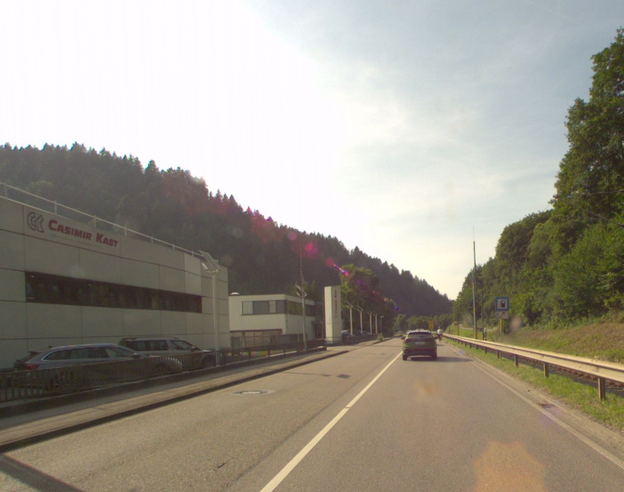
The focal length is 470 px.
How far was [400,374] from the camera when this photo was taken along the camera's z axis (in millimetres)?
15215

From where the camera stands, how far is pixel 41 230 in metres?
23.3

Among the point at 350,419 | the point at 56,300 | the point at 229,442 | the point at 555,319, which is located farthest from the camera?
the point at 555,319

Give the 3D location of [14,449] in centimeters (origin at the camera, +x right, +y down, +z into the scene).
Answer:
(-384, 273, 697)

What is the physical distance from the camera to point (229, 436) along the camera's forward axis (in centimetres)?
693

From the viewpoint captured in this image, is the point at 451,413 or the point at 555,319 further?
the point at 555,319

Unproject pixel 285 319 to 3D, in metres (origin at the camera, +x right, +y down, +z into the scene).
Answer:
(-2.70, 8.61, 56.54)

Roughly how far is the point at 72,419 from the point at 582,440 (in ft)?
27.1

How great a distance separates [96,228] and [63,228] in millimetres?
2180

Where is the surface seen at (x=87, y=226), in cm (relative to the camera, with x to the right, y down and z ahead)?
(-1020, -63, 2595)

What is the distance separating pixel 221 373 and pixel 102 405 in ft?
24.2

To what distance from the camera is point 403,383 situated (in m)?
12.7

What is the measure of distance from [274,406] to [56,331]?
16684 mm

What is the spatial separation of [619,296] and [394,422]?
30.4 m

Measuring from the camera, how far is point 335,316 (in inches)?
1956

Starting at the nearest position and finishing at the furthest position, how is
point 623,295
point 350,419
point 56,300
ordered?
point 350,419
point 56,300
point 623,295

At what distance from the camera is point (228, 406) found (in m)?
9.96

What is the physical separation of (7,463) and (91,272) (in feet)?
67.5

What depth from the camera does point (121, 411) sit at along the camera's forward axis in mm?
9354

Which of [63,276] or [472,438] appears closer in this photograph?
[472,438]

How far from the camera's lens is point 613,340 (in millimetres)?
25576

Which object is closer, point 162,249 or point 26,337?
point 26,337

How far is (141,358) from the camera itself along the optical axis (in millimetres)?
16877
